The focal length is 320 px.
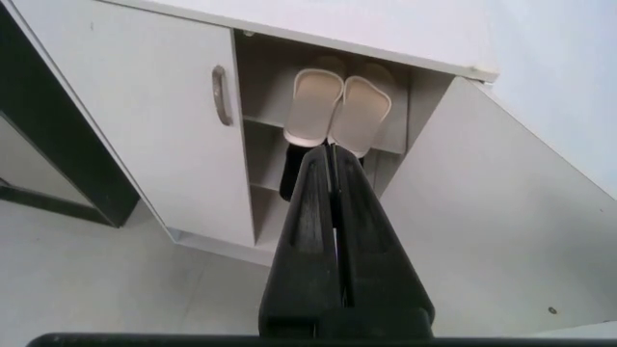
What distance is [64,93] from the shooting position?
69.7 centimetres

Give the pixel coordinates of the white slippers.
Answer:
[337,106]

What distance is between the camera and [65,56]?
465 millimetres

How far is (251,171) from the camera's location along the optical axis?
676 mm

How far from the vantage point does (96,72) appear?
0.48m

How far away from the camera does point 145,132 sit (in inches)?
22.66

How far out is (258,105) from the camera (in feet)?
1.68

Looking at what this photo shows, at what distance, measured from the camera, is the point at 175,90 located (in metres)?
0.47

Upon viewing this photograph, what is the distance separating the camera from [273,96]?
529mm
